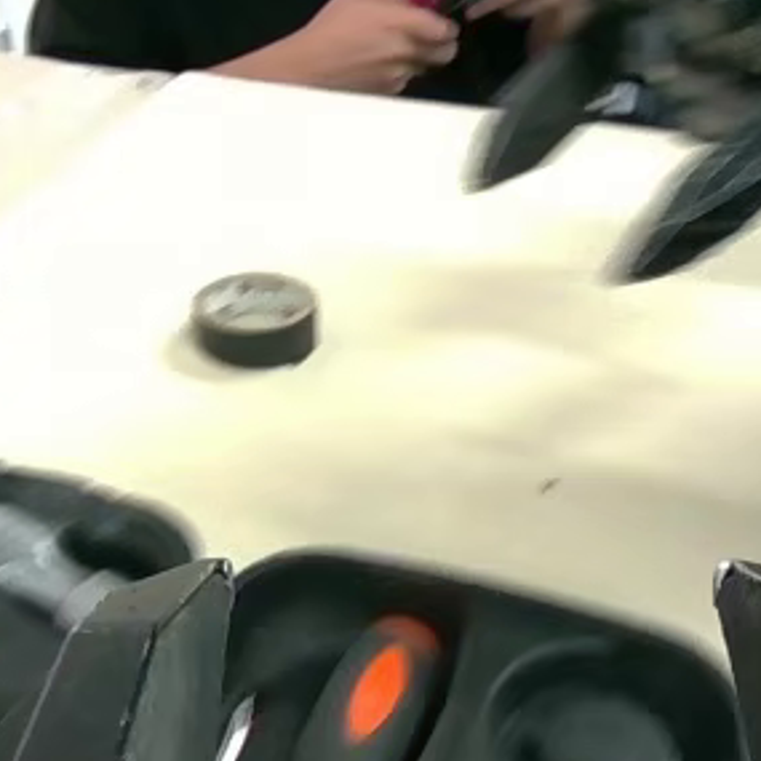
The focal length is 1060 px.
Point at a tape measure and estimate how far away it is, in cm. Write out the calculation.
Location: (252, 321)
Edge pixels: (193, 320), (316, 320)
Span in the image = 316 - 193 = 123 px
Real span ≈ 4.9 cm
Distance = focal length × real span / span in the image = 1060 × 4.9 / 123 = 42.2 cm
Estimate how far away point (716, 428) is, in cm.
39.5
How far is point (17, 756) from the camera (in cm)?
6.8
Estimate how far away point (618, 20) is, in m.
0.318
